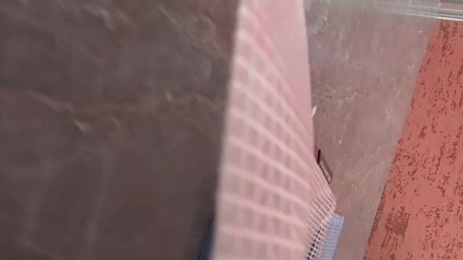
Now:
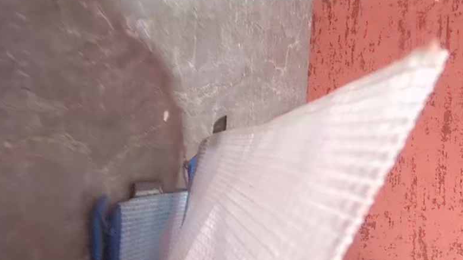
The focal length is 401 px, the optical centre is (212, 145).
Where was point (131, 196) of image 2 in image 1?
hidden
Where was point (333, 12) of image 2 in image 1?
[450, 43]
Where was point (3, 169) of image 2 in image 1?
[154, 133]
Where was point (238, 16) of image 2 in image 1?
[389, 14]
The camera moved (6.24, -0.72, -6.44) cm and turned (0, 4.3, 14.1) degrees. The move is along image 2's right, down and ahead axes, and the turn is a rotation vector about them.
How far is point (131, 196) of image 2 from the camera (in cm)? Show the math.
In image 1: hidden, so can't triangulate
Depth by eye ≈ 24.0 cm
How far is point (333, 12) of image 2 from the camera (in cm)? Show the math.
In image 1: (450, 43)
Lens distortion: small, but non-square pixels can throw off triangulation
Depth by eye ≈ 72.7 cm
